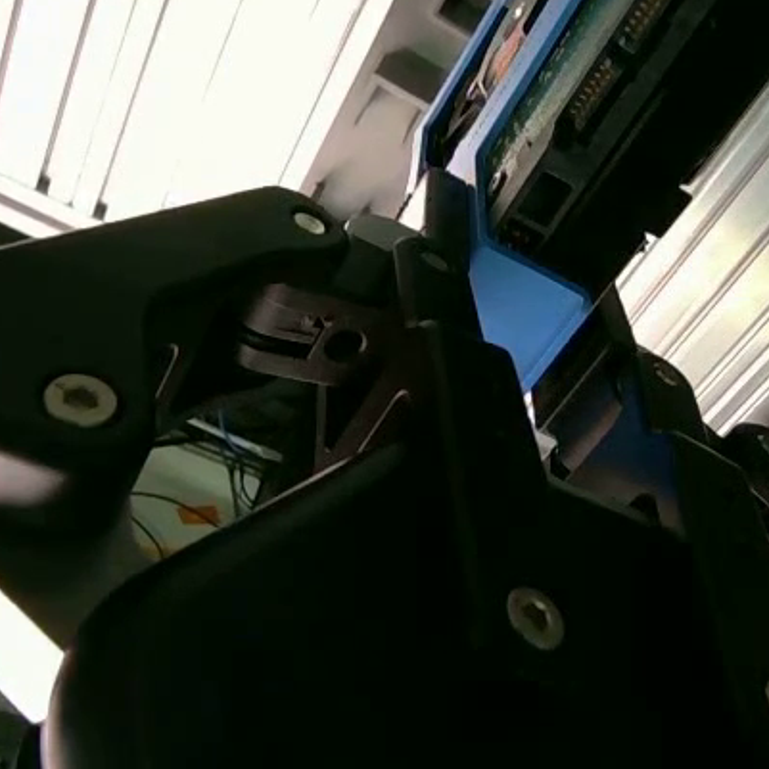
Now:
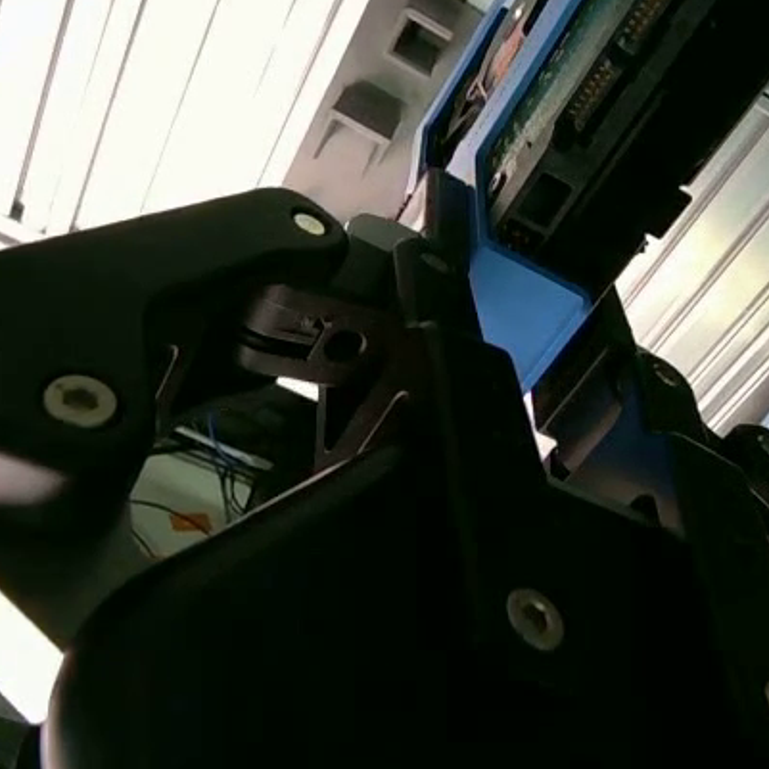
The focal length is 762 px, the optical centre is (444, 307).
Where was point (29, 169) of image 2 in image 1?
[56, 141]
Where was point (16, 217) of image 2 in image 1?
[42, 190]
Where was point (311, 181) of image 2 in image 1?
[346, 153]
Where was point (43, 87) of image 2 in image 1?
[72, 55]
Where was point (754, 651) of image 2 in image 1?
on the gripper
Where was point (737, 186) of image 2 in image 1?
out of view
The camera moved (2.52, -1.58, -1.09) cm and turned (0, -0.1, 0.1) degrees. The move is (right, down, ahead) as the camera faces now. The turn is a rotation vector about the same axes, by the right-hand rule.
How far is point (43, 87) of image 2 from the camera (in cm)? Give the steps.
Match in image 1: (72, 55)
Lens distortion: small
Without the rotation = (72, 55) rotated by (0, 0.1, -0.1) degrees = (73, 56)
Parallax in y = 56 - 87 = -31 px
Pixels from centre = 56 - 307 = -251 px
Depth = (focal length · move down - pixels from centre · move ahead) / parallax = (762 · (-1.58) - (-251) · (-1.09)) / (-31) = (-1203.96 - 273.59) / (-31) = -1477.55 / (-31) = 47.7 cm
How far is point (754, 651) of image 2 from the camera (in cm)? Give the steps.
Match in image 1: it moves with the camera, so can't triangulate
Depth by eye ≈ 7.4 cm
